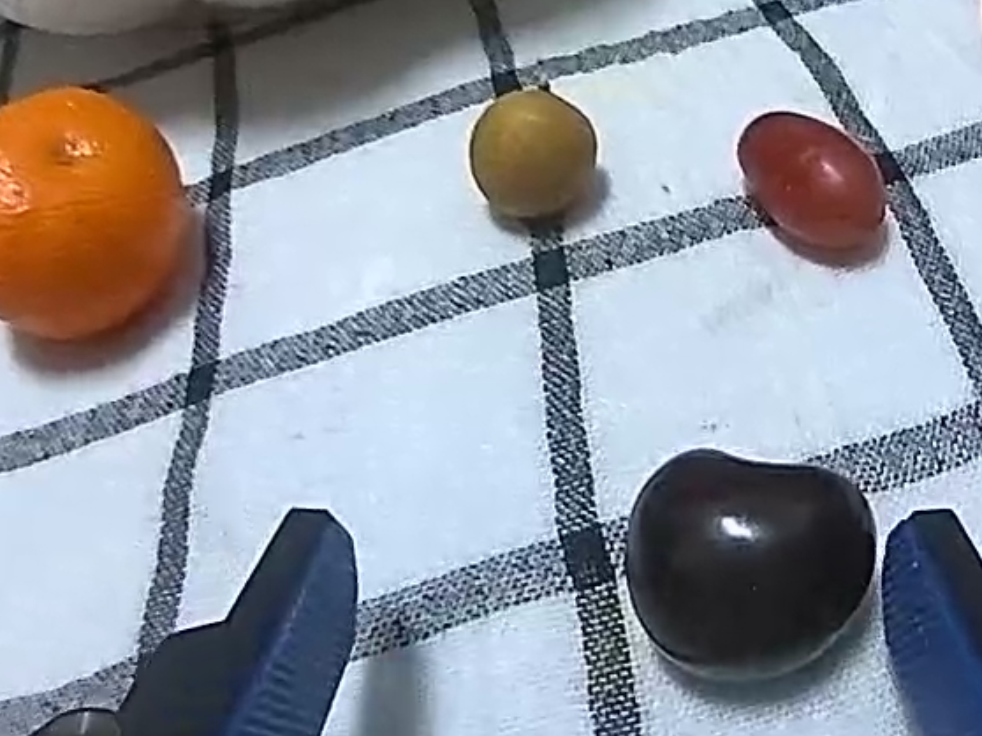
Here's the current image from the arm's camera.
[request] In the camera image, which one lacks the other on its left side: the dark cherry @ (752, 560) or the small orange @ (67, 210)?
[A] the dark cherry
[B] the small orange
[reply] B
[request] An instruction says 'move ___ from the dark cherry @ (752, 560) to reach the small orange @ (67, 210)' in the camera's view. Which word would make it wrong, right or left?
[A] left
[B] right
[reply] B
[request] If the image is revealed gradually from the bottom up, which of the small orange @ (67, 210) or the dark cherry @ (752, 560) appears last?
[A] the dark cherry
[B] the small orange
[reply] B
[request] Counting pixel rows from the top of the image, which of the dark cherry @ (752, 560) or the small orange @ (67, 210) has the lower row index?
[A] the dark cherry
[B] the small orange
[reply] B
